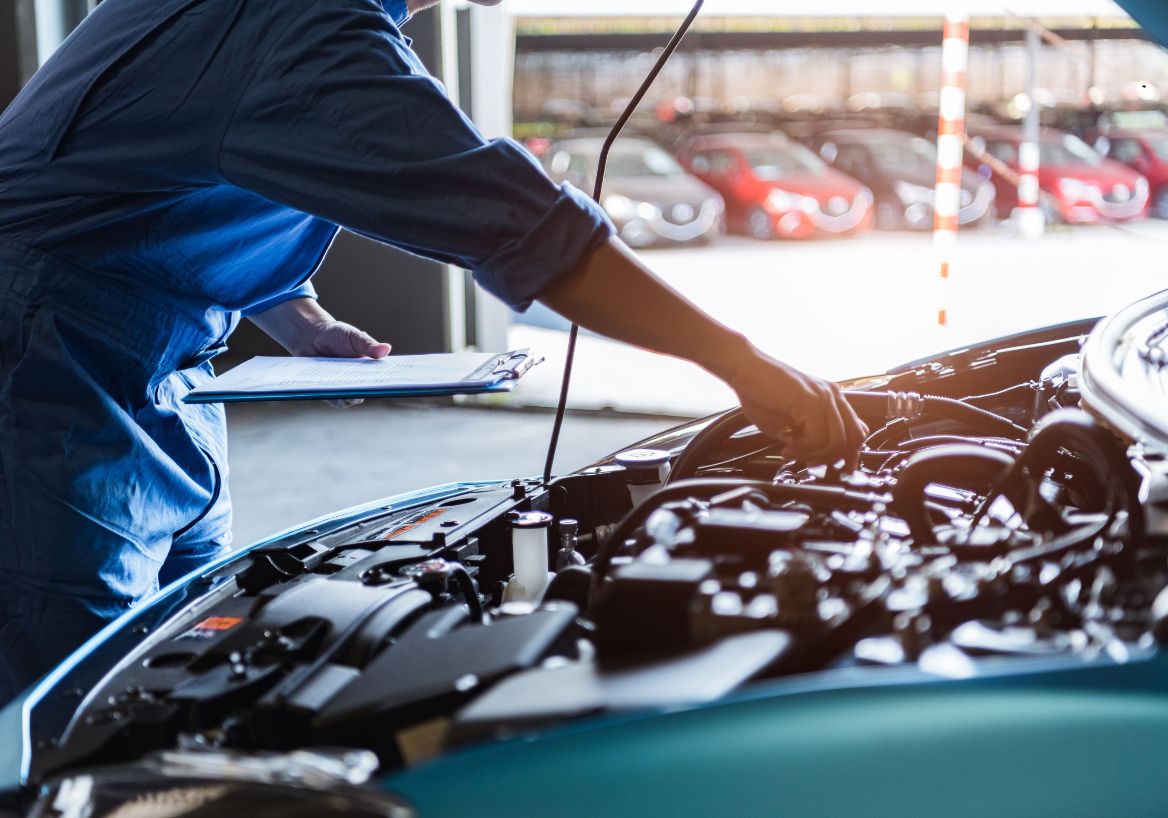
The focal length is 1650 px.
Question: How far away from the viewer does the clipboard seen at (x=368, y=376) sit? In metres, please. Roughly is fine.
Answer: approximately 1.41 m

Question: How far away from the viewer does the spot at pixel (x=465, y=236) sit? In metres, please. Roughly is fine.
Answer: approximately 1.25 m

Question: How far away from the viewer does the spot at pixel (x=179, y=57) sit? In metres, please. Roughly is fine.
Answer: approximately 1.33 m

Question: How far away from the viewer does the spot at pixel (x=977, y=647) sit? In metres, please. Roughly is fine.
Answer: approximately 1.15 m

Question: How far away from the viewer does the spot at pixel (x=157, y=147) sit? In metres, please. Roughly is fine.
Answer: approximately 1.34 m

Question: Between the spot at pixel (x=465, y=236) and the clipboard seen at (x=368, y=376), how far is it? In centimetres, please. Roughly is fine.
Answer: approximately 21 cm

